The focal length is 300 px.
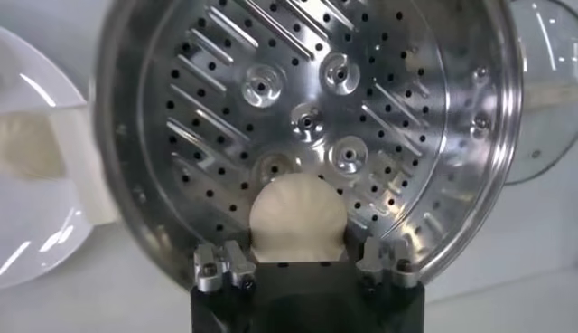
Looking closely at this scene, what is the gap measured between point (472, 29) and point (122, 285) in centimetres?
50.2

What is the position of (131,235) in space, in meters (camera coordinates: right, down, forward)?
(-0.107, 0.043, 0.198)

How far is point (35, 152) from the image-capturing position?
1.134 ft

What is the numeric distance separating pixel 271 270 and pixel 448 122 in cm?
21.6

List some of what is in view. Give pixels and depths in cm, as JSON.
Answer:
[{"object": "steel floor", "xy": [307, 118], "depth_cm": 26.7}, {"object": "bun", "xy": [297, 218], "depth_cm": 22.8}]

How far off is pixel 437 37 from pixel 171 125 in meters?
0.241

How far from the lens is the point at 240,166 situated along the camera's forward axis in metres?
0.267

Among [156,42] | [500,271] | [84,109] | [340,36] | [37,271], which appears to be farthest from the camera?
[500,271]

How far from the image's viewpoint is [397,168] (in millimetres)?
290

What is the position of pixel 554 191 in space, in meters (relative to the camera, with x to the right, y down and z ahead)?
(0.484, 0.036, 0.542)

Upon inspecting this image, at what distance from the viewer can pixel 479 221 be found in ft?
0.778

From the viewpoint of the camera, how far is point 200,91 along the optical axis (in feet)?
0.812

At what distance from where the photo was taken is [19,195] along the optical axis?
36.5 centimetres

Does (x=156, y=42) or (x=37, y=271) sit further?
(x=37, y=271)

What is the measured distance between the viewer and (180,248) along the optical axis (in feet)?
0.776

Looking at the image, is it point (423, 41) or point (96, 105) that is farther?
point (423, 41)

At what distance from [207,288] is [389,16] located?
10.19 inches

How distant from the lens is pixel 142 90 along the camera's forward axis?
22.2cm
